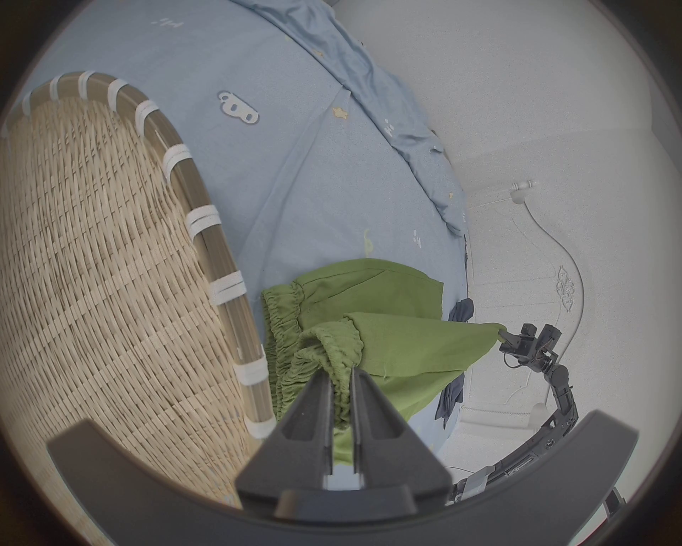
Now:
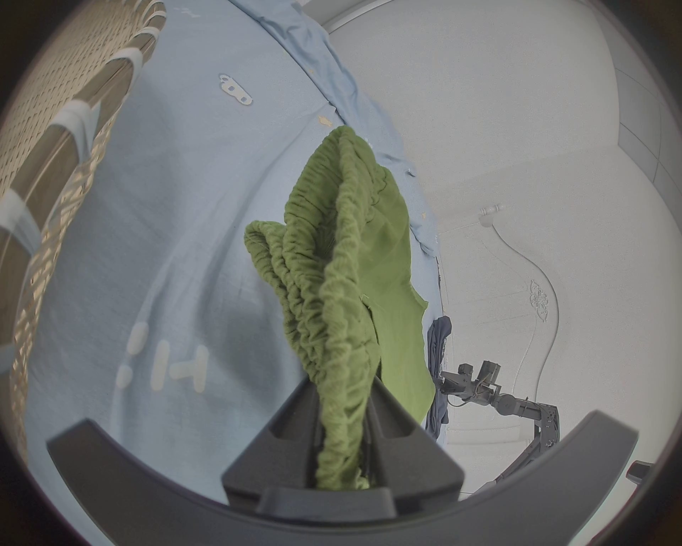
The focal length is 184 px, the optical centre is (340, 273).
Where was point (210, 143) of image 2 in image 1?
[225, 185]
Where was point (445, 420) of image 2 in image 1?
[460, 399]
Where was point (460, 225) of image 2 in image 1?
[490, 201]
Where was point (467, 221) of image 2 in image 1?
[497, 196]
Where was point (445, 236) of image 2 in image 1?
[474, 212]
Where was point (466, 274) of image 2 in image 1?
[494, 253]
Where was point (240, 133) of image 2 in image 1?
[252, 163]
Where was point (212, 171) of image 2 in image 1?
[234, 217]
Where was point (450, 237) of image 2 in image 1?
[479, 213]
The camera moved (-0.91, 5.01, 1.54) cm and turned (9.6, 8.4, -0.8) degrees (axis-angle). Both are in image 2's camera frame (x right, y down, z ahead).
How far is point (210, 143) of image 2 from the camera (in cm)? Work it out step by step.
In image 1: (225, 185)
Lens distortion: too large to triangulate
Depth: about 10.7 cm
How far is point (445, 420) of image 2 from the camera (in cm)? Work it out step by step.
In image 1: (460, 399)
Lens distortion: too large to triangulate
Depth: about 56.9 cm
